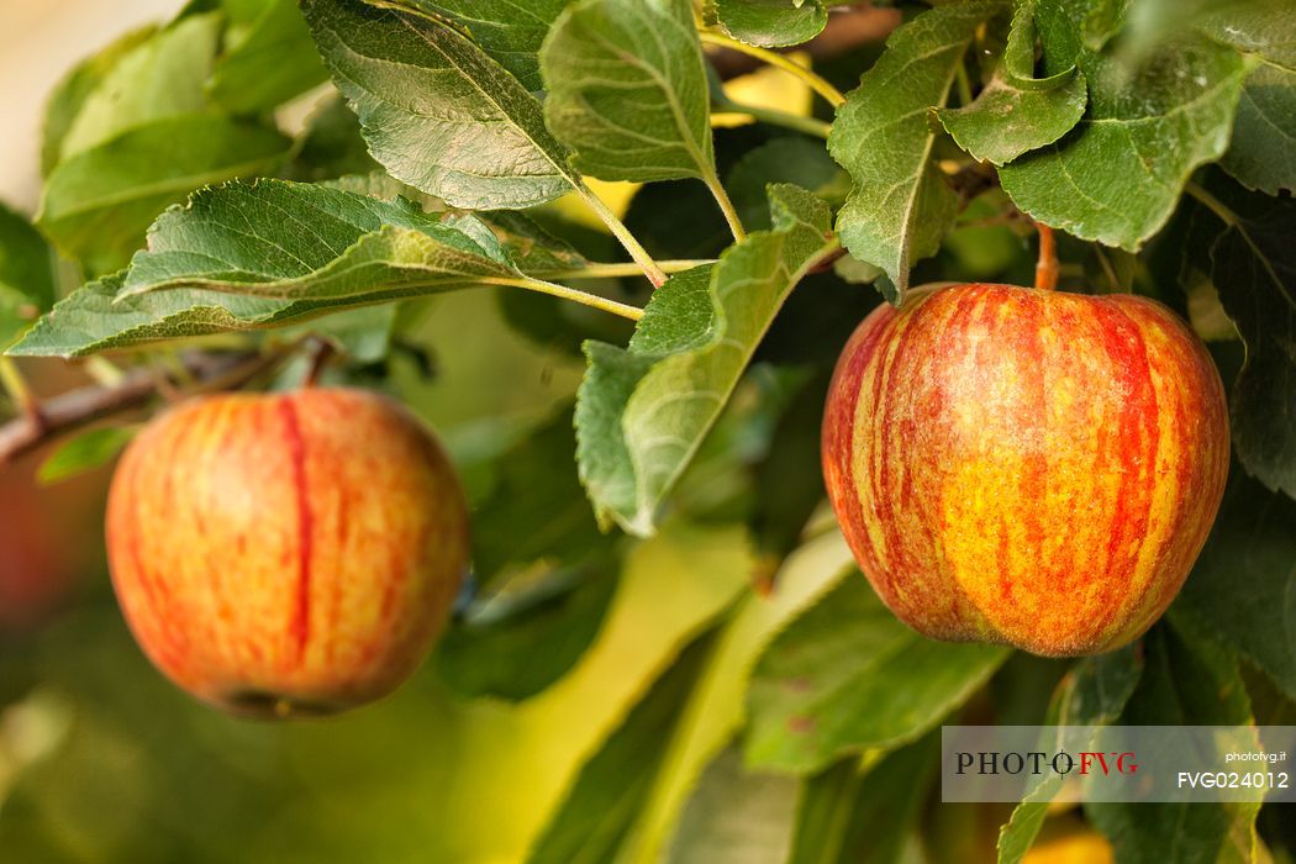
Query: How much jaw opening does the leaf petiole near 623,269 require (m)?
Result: 0.002 m
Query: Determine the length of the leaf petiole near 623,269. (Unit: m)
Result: 0.034 m
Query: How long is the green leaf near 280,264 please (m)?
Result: 0.098 m
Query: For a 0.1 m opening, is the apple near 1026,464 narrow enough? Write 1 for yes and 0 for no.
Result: 1
